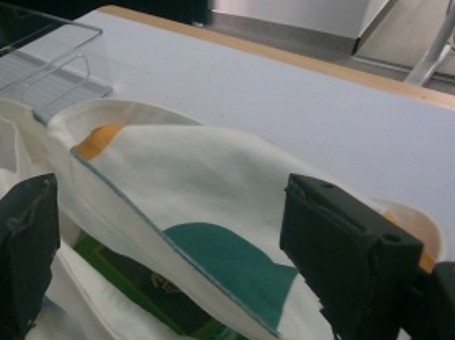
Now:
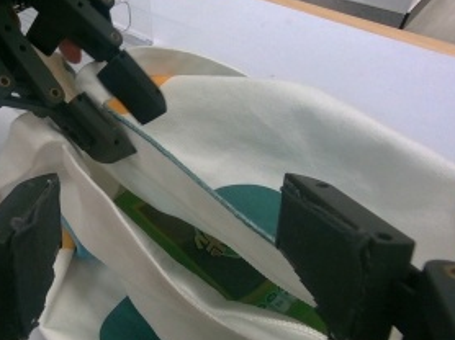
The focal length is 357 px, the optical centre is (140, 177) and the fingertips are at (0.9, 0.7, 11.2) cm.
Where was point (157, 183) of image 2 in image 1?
[112, 224]
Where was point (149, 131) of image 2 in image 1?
[106, 174]
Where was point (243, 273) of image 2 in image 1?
[193, 310]
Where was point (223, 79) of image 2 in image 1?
[170, 127]
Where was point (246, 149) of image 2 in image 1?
[193, 190]
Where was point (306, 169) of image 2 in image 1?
[248, 206]
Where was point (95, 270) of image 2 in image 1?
[59, 314]
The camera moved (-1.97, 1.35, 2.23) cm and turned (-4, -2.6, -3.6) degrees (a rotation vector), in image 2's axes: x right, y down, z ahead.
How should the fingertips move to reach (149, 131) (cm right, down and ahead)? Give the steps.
Match in image 1: (106, 174)
Lens distortion: small
Corrected for the turn = (106, 174) rotated by (4, 2.6, 3.6) degrees = (123, 147)
Disparity in x = 123 - 149 = -26 px
Pixels from centre = 123 - 140 = -17 px
Depth = (focal length * move right - pixels from centre * move ahead) / disparity = (357 * (-1.97) - (-17) * 2.23) / (-26) = (-703.29 - (-37.91)) / (-26) = -665.38 / (-26) = 25.6 cm
Right of the camera = (x - centre x) * depth / focal length = (149 - 140) * 25.6 / 357 = 0.6 cm
Down from the camera = (y - centre y) * depth / focal length = (131 - 177) * 25.6 / 357 = -3.3 cm
From the fingertips = (right, down, depth) - fingertips = (0.6, -3.3, 25.6) - (0.9, 0.7, 11.2) = (-0.3, -4.0, 14.4) cm
Between the fingers? no
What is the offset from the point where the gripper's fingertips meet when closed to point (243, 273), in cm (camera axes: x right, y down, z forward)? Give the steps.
Match in image 1: (193, 310)
Lens distortion: small
Corrected for the turn = (193, 310) rotated by (4, 2.6, 3.6) degrees = (201, 287)
Disparity in x = 201 - 243 = -42 px
Pixels from centre = 201 - 140 = 61 px
Depth = (focal length * move right - pixels from centre * move ahead) / disparity = (357 * (-1.97) - 61 * 2.23) / (-42) = (-703.29 - 136.03) / (-42) = -839.32 / (-42) = 20.0 cm
Right of the camera = (x - centre x) * depth / focal length = (243 - 140) * 20.0 / 357 = 5.8 cm
Down from the camera = (y - centre y) * depth / focal length = (273 - 177) * 20.0 / 357 = 5.4 cm
From the fingertips = (right, down, depth) - fingertips = (5.8, 5.4, 20.0) - (0.9, 0.7, 11.2) = (4.9, 4.7, 8.8) cm
Between the fingers? no
